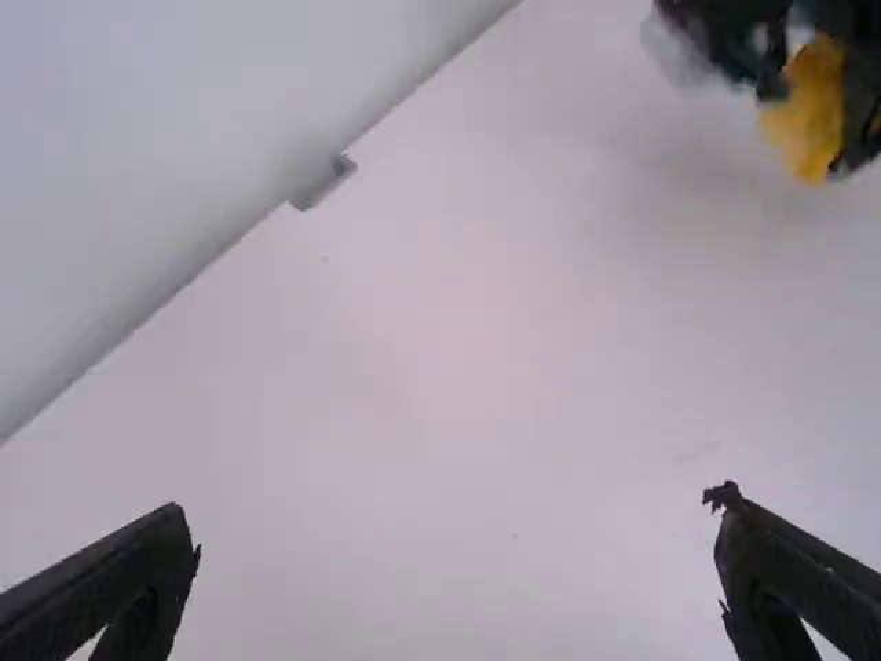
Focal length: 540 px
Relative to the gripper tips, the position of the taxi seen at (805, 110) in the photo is higher.
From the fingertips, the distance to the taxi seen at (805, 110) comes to 30.0 centimetres.
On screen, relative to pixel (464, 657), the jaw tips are higher.
